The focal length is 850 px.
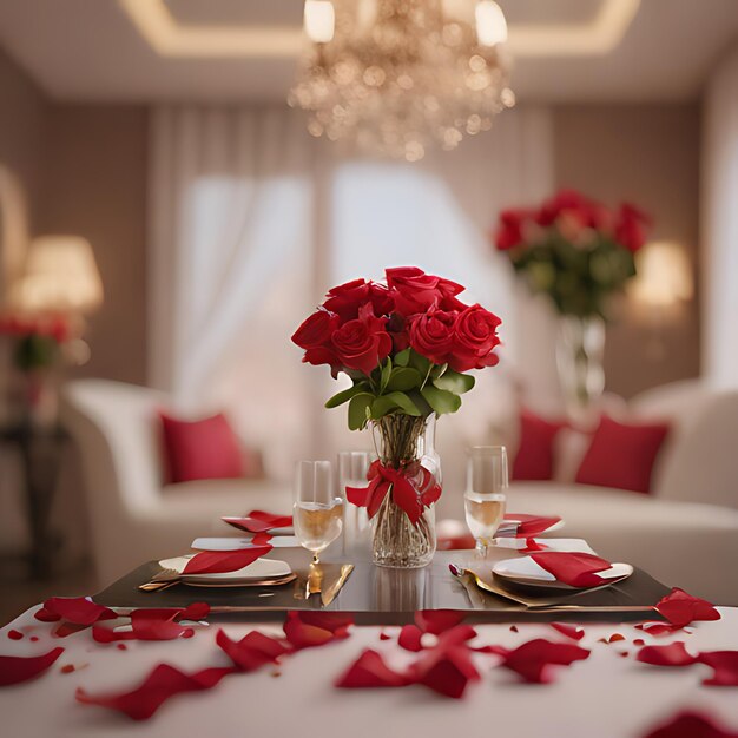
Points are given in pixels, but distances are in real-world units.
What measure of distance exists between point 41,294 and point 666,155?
383 centimetres

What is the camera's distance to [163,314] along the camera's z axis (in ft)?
17.2

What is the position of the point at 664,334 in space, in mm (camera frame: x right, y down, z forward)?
(1833, -216, 5289)

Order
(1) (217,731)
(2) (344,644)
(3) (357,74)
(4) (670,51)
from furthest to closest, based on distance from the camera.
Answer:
(4) (670,51) → (3) (357,74) → (2) (344,644) → (1) (217,731)

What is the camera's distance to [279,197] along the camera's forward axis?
5.31 m

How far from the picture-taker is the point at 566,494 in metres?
3.19

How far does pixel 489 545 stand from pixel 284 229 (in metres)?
3.98

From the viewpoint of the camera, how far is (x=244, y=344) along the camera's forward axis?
5.27 metres

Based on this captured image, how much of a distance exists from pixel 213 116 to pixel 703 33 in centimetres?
285

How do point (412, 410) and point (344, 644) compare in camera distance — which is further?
point (412, 410)

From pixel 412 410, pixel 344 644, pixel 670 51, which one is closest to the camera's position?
pixel 344 644

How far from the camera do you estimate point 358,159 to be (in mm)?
5336

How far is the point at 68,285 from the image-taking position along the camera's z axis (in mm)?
4613

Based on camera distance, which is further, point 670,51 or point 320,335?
point 670,51

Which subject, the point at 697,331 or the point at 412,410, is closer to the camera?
the point at 412,410

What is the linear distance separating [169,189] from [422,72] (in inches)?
98.3

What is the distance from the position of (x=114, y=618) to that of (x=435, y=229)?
14.5ft

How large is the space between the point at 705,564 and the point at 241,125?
12.7 ft

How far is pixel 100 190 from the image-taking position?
534 centimetres

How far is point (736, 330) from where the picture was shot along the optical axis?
452 cm

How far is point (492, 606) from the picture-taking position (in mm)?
1225

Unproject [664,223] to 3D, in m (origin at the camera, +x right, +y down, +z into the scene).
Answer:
(1.84, -0.91, 5.32)

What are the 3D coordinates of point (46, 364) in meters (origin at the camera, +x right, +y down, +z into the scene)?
(-1.66, -0.02, 4.39)
